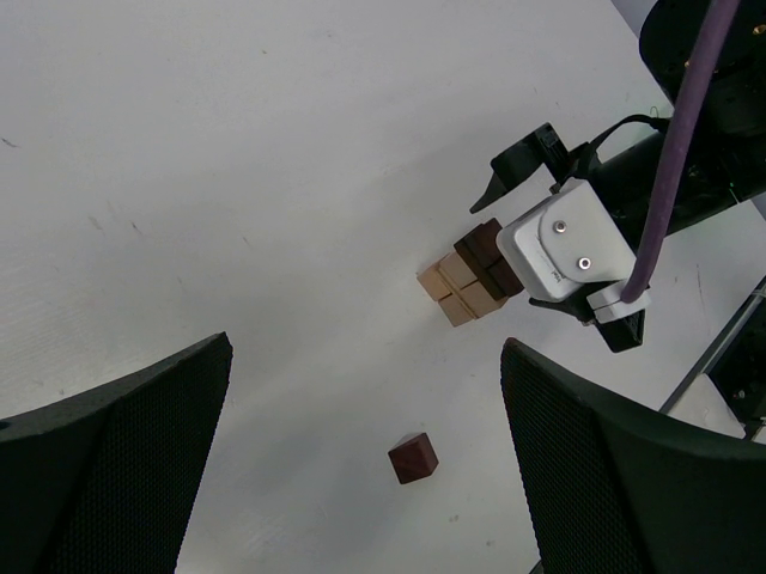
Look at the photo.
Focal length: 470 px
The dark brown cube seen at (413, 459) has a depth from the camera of 39.5 centimeters.
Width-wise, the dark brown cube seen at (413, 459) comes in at 3.6 centimeters.
